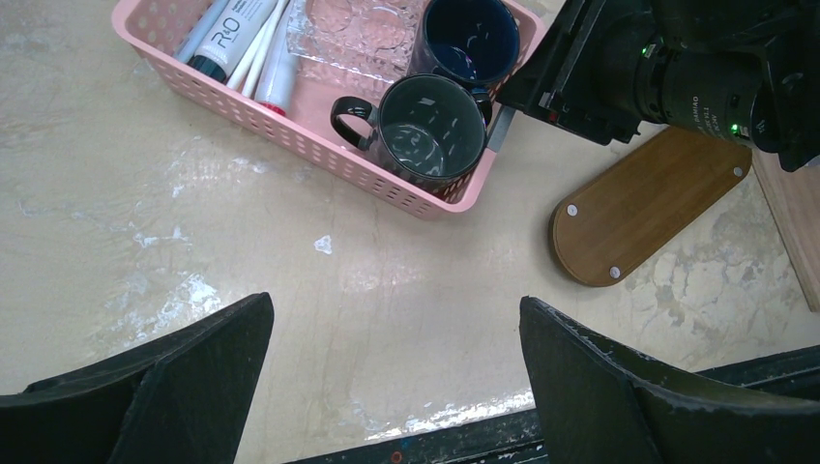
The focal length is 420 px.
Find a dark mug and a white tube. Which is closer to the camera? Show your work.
Dark mug: at (425, 142), depth: about 39.5 cm
White tube: at (189, 45), depth: about 35.6 cm
Comparison: 35.6 < 39.5
Closer: white tube
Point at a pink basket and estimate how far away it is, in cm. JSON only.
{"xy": [155, 23], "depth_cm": 32.0}
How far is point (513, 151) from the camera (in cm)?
44.7
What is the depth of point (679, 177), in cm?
46.2
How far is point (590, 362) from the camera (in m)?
0.088
